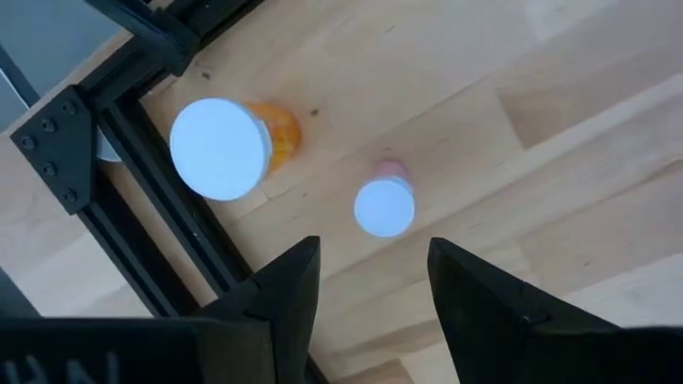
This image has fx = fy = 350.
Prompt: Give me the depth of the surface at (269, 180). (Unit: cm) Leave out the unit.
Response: 22.3

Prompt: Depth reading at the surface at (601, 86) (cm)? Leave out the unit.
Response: 17.9

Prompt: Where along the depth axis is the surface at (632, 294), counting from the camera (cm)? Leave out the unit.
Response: 20.5

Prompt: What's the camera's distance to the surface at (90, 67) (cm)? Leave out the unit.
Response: 22.0

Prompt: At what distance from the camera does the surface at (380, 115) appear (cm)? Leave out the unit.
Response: 20.1

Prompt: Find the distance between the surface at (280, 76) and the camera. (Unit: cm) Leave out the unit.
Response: 20.4

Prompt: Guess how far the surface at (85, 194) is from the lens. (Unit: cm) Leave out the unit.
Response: 22.0

